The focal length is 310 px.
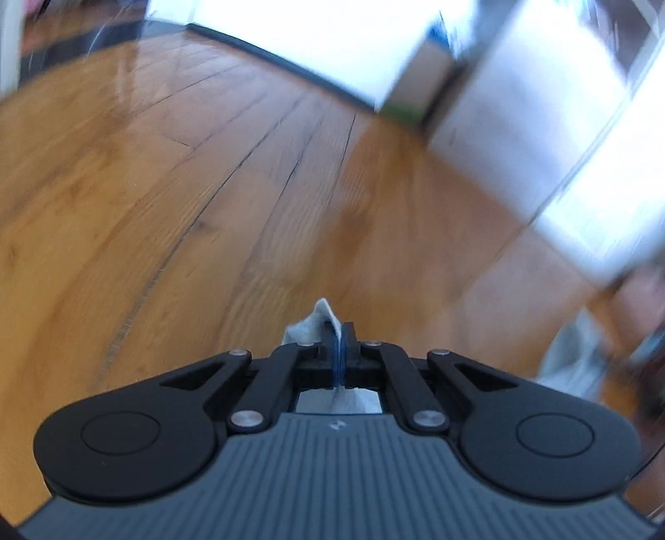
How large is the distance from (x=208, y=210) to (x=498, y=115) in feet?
2.308

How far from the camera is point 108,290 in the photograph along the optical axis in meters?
0.179

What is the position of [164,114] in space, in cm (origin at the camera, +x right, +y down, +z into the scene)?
(-21.3, -19.4, 31.4)

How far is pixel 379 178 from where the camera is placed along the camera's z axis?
0.488 m

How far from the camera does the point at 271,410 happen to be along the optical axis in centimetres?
6.6

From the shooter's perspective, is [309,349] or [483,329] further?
[483,329]

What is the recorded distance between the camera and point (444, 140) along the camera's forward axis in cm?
70.2

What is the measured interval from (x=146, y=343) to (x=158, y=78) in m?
0.410

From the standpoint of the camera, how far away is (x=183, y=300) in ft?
0.688

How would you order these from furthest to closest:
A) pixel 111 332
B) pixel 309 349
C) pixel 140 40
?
1. pixel 140 40
2. pixel 111 332
3. pixel 309 349

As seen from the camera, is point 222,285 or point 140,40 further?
point 140,40

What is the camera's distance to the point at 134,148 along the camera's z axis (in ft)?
0.855

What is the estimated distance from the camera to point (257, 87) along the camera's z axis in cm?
47.8

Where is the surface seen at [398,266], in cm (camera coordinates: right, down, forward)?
(7.8, -0.3, 37.2)

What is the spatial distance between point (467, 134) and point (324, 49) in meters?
0.413

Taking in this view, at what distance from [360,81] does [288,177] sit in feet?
1.587

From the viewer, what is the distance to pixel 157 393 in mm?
64
